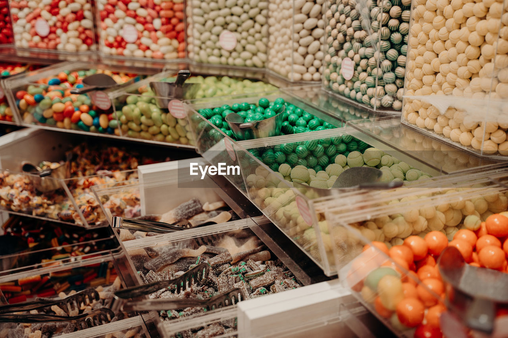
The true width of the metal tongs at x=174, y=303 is five centimetres.
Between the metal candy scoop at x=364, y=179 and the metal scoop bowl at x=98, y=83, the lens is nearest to the metal candy scoop.
